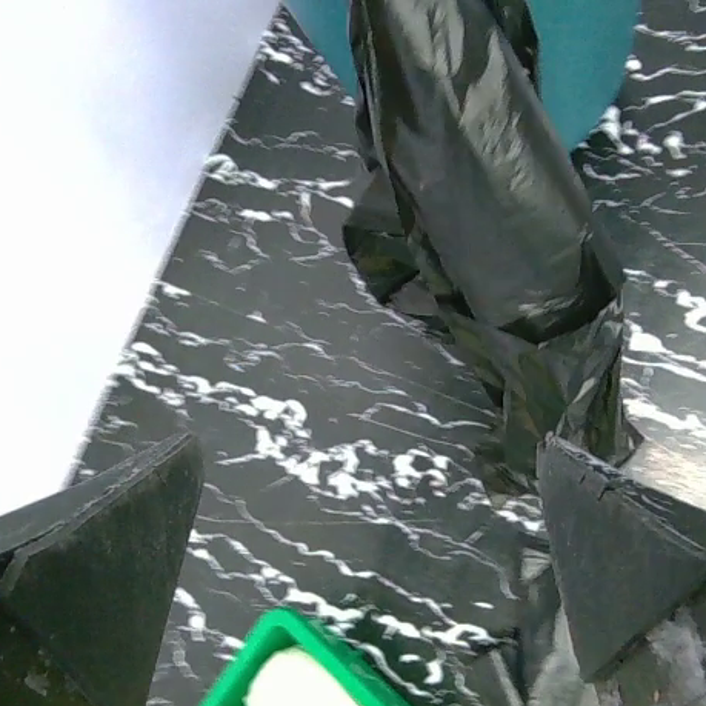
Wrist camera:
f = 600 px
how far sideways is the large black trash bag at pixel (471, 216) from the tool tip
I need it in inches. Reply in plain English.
To be in line with the large black trash bag at pixel (471, 216), the fingertips should slide 1.4 inches to the right.
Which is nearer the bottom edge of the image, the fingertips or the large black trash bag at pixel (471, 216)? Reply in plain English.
The fingertips are nearer the bottom of the image than the large black trash bag at pixel (471, 216).
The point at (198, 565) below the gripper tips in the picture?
Yes.
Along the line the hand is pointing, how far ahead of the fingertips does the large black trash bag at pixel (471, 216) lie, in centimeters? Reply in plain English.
Along the tool axis, the large black trash bag at pixel (471, 216) sits beyond the tool tip by 8.9 centimeters.
